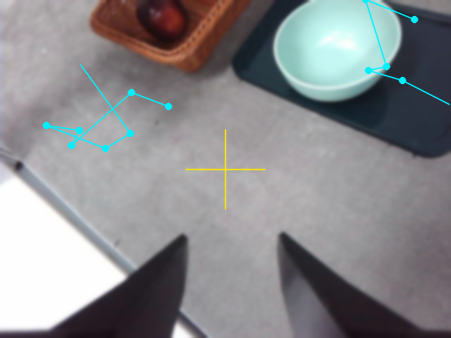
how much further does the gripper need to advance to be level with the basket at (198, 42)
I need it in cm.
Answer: Around 29.1 cm.
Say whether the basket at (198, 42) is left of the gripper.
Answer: Yes.
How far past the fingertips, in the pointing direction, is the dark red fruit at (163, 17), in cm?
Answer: Around 35.2 cm.
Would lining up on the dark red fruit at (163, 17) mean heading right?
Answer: No.
